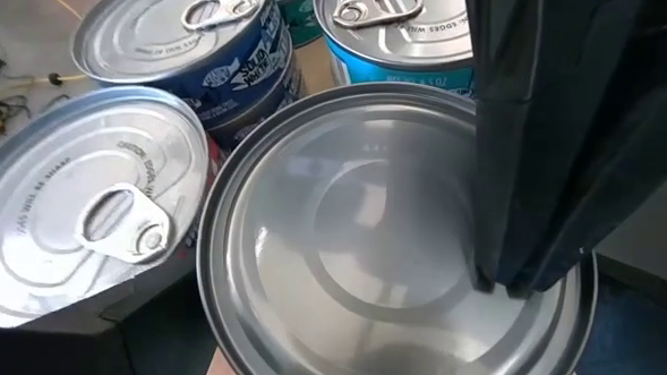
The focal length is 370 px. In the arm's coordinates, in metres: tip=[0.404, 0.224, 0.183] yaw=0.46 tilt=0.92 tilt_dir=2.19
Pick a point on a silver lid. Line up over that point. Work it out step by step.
Silver lid: at (146, 33)
Going straight down, the gripper lands at: (386, 247)
Offset right in the picture ≈ -0.087 m
Offset up in the picture ≈ 0.086 m
Picture right, in the arm's axes = (cos(yaw), sin(yaw)) = (cos(0.46), sin(0.46)) = (0.896, 0.444)
Picture up, in the arm's axes = (-sin(yaw), cos(yaw)) = (-0.444, 0.896)
Move = offset right * picture right + offset up * picture up = -0.087 * (0.896, 0.444) + 0.086 * (-0.444, 0.896) = (-0.116, 0.038) m
Target = tip + move = (0.404, 0.224) + (-0.116, 0.038) = (0.288, 0.262) m
Length of the move = sqrt((-0.116)^2 + 0.038^2) = 0.122 m
Already lined up (within 0.02 m)? 0.122 >= 0.02, so no
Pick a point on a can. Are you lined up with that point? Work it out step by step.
Can: at (344, 304)
Going straight down, the gripper lands at: (386, 247)
Offset right in the picture ≈ -0.008 m
Offset up in the picture ≈ -0.021 m
Picture right, in the arm's axes = (cos(yaw), sin(yaw)) = (cos(0.46), sin(0.46)) = (0.896, 0.444)
Picture up, in the arm's axes = (-sin(yaw), cos(yaw)) = (-0.444, 0.896)
Move = offset right * picture right + offset up * picture up = -0.008 * (0.896, 0.444) + (-0.021) * (-0.444, 0.896) = (0.002, -0.022) m
Target = tip + move = (0.404, 0.224) + (0.002, -0.022) = (0.406, 0.202) m
Length of the move = sqrt(0.002^2 + (-0.022)^2) = 0.022 m
Lined up (within 0.02 m)? 0.022 >= 0.02, so no
